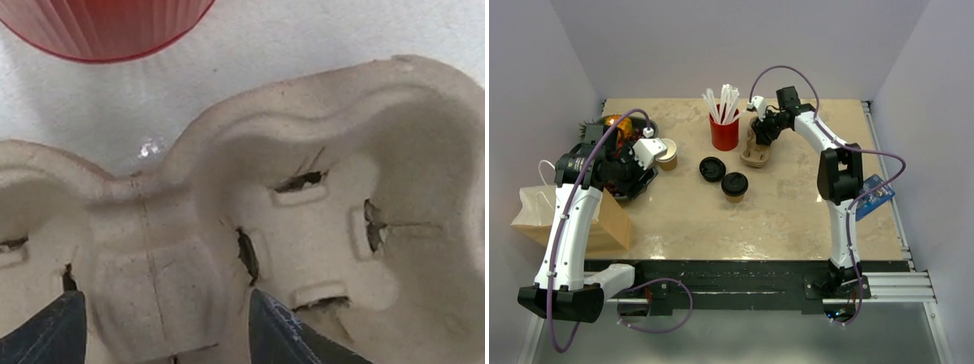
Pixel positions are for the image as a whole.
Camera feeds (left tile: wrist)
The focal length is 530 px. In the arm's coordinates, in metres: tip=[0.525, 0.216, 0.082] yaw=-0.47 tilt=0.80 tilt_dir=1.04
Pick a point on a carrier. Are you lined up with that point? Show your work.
Carrier: at (376, 218)
Going straight down, the gripper lands at: (166, 302)
Gap right in the picture ≈ 0.074 m
Gap up in the picture ≈ 0.022 m
Picture right, in the arm's axes = (cos(yaw), sin(yaw)) = (cos(-0.47), sin(-0.47)) = (0.892, -0.453)
Picture up, in the arm's axes = (-sin(yaw), cos(yaw)) = (0.453, 0.892)
Move = gap right * picture right + gap up * picture up = 0.074 * (0.892, -0.453) + 0.022 * (0.453, 0.892) = (0.076, -0.014) m
Goal = tip + move = (0.525, 0.216) + (0.076, -0.014) = (0.601, 0.202) m
Distance to move = sqrt(0.076^2 + (-0.014)^2) = 0.077 m
Lined up (within 0.02 m)? 0.077 >= 0.02, so no
